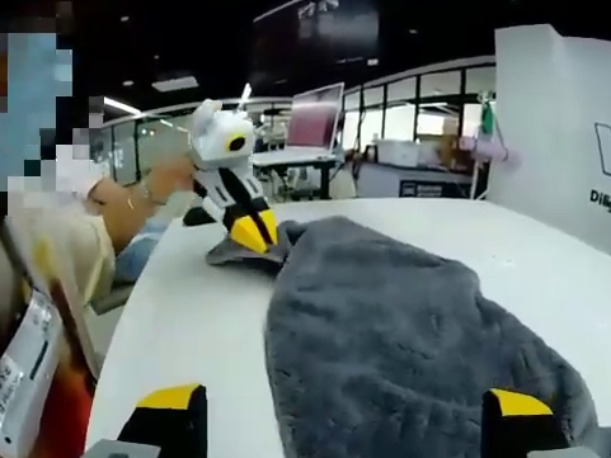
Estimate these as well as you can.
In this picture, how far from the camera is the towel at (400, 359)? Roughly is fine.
About 19 centimeters.
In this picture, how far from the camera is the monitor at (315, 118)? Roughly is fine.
About 88 centimeters.
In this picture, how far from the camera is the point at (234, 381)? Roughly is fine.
About 18 centimeters.
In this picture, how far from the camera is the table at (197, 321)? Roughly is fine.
About 25 centimeters.
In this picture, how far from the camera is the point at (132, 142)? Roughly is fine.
About 502 centimeters.
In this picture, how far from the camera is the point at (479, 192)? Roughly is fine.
About 236 centimeters.
